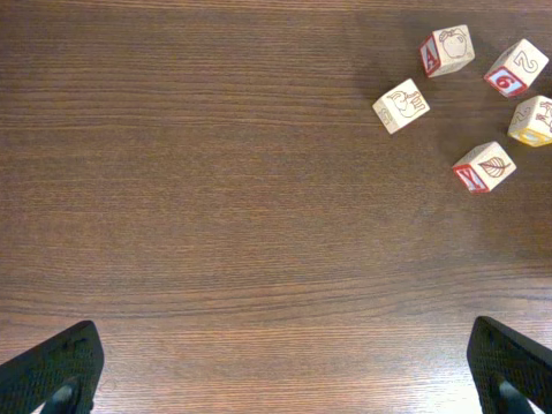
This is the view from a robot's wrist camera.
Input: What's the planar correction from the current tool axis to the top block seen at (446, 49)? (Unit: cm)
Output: right 13.2 / up 5.4
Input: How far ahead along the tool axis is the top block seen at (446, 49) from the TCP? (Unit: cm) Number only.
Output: 26.5
